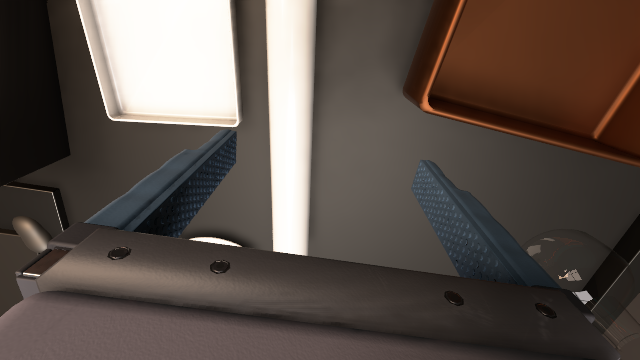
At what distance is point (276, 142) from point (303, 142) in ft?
0.102

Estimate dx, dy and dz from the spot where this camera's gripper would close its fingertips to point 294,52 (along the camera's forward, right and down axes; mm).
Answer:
(82, -30, -113)

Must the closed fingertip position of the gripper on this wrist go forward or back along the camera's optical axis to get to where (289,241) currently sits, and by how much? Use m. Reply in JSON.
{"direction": "forward", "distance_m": 0.184}

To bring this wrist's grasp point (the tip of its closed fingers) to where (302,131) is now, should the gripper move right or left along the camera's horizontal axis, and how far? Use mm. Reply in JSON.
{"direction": "left", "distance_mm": 25}

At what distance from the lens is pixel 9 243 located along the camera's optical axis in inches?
17.40

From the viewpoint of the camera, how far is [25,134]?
12.97 inches

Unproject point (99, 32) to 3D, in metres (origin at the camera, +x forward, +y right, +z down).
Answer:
(0.328, -0.249, -0.166)

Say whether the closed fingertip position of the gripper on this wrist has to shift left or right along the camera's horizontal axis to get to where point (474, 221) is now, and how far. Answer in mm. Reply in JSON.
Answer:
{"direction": "right", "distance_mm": 66}

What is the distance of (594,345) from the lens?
0.218 feet

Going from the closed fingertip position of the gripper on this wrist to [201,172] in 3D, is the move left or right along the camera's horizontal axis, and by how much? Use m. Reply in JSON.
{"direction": "left", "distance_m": 0.064}

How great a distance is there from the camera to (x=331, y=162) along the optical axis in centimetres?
39.6

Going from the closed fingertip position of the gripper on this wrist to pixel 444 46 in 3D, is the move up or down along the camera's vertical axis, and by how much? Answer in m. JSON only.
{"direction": "up", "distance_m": 0.105}

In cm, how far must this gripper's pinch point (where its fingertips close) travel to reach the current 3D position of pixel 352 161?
19.1

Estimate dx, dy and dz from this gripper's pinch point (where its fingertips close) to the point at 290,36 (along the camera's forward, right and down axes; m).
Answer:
(0.076, -0.034, -0.126)

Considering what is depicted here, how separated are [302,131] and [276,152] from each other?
4.0cm

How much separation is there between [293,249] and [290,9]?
284 mm

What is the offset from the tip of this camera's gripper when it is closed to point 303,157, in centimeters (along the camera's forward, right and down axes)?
(13.7, -2.5, -1.3)

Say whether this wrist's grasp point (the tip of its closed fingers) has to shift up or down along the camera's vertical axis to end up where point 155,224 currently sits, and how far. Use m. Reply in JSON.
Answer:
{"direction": "down", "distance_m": 0.030}

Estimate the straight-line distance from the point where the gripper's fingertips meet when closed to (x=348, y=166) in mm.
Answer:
193

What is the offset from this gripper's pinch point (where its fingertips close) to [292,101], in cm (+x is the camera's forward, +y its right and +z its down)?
(10.3, -3.4, -7.0)
